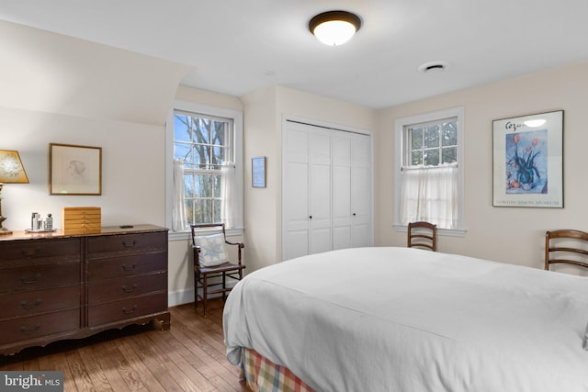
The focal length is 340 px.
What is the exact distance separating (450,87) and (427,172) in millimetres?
1066

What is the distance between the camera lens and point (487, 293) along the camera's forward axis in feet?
5.74

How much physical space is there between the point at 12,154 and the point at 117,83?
1067 millimetres

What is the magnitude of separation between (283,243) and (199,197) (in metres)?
1.16

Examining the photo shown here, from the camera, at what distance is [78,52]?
9.48ft

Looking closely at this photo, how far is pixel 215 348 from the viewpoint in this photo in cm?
282

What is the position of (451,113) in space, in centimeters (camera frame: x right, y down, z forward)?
(193, -101, 420)

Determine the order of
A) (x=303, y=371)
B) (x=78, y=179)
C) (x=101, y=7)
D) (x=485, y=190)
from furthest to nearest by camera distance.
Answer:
1. (x=485, y=190)
2. (x=78, y=179)
3. (x=101, y=7)
4. (x=303, y=371)

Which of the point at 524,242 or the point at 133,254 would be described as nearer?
the point at 133,254

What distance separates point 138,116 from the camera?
3.58 metres

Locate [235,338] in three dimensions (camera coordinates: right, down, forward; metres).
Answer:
(-0.36, 0.87, 2.09)

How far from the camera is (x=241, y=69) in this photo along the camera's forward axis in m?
3.44

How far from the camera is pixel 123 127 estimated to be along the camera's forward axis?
354 cm

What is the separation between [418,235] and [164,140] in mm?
3307

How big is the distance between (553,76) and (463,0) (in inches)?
74.8

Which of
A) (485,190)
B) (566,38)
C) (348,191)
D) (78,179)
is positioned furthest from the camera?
(348,191)

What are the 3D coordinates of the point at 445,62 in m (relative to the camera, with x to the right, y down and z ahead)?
(1.43, -1.26, 3.24)

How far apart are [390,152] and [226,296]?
9.66ft

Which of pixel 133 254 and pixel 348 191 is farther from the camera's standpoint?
pixel 348 191

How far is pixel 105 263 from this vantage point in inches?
114

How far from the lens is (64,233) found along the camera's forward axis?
279 cm

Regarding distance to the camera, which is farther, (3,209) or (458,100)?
(458,100)

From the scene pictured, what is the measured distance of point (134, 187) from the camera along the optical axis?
3.61 m
